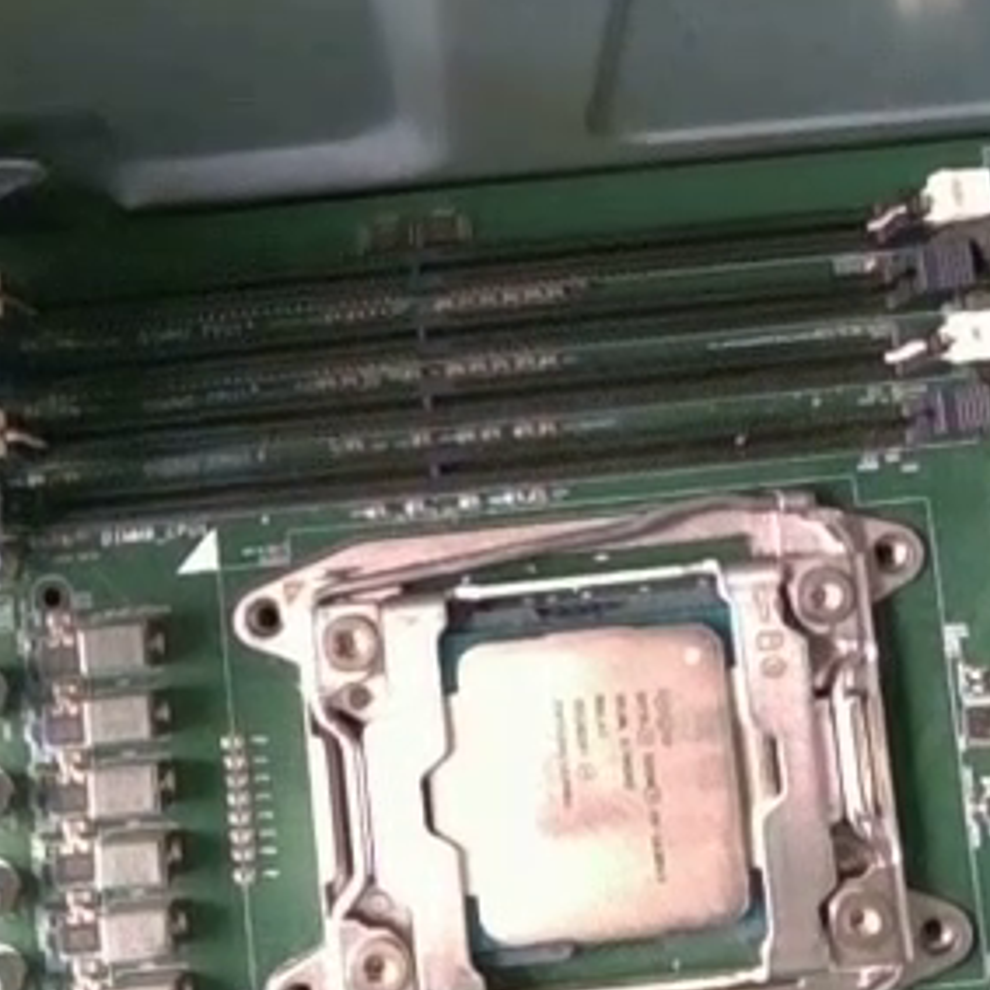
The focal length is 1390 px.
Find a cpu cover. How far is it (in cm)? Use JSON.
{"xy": [358, 795], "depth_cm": 20.0}
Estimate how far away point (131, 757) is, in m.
0.20
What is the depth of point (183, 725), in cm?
20.6
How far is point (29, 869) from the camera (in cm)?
20.4
